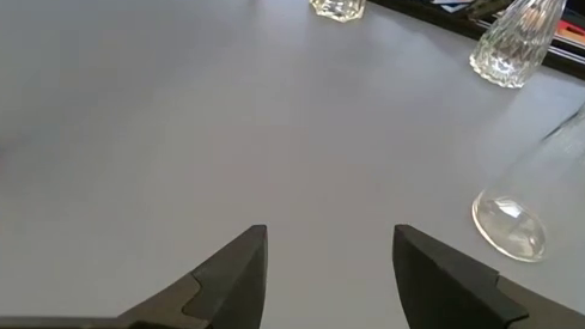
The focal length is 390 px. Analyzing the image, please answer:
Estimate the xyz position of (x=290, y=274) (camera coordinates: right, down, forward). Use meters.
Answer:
(-0.001, 0.060, 0.210)

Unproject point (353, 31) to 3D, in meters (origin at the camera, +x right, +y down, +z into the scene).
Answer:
(0.069, -0.150, 0.441)

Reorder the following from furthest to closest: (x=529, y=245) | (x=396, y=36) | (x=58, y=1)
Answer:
(x=396, y=36) > (x=58, y=1) > (x=529, y=245)

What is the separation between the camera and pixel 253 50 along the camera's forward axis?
0.367 meters

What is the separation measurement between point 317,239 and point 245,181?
60 mm

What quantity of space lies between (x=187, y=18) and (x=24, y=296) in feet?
0.965

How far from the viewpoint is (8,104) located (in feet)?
0.836

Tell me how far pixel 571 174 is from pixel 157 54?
311 mm

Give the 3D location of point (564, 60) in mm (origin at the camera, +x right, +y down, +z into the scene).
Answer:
(339, -130, 481)

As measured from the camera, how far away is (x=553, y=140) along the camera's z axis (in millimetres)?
224

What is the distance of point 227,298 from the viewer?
0.214 feet

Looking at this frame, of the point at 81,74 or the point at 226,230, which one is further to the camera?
the point at 81,74

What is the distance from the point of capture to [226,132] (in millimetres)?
279

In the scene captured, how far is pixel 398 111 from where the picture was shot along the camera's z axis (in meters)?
0.345

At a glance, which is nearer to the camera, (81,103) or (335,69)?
(81,103)

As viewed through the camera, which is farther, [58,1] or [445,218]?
[58,1]

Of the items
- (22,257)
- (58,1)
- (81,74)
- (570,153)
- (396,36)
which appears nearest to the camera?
(22,257)

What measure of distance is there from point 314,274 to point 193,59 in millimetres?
219

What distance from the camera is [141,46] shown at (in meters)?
0.335

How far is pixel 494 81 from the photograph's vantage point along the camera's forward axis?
42.4 cm

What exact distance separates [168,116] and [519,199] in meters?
0.243

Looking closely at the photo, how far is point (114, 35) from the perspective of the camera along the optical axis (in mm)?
338

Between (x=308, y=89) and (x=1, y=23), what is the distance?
0.844 feet
